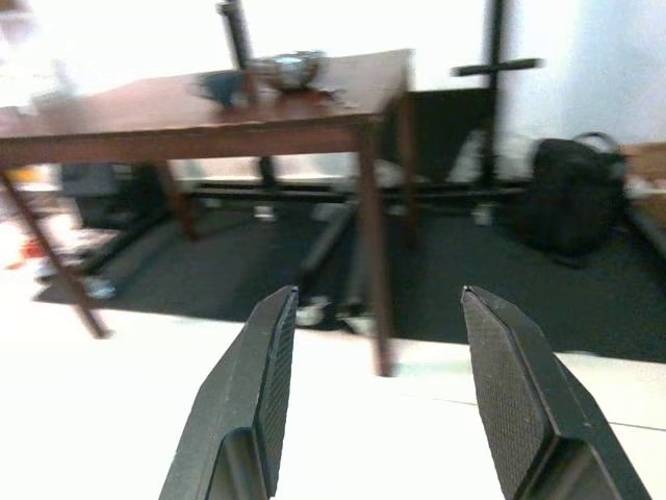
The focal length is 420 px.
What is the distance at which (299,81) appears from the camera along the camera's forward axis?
0.909 metres

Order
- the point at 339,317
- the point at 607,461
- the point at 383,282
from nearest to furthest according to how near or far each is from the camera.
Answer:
the point at 607,461 → the point at 383,282 → the point at 339,317

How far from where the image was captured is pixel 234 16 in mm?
1387

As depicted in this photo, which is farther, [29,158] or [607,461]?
[29,158]

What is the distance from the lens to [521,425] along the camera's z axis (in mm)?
75

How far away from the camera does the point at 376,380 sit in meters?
1.042

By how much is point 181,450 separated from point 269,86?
993 millimetres

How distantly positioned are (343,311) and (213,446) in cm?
107.8

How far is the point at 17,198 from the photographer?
1.052m

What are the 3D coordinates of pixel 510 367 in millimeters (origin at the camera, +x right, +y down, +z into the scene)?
(34, 24, 81)

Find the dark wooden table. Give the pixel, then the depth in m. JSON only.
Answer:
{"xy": [207, 109], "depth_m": 0.895}

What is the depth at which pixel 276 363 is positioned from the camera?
80 millimetres

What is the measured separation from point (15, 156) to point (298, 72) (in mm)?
693

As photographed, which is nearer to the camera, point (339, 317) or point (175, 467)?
point (175, 467)

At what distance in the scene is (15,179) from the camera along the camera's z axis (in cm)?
104.4

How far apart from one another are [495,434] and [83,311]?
1.404m

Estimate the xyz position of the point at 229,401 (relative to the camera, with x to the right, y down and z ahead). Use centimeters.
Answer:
(-1.8, 2.6, 7.1)

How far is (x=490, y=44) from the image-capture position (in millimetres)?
1284

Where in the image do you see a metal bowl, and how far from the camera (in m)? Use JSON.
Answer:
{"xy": [286, 70], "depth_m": 0.894}
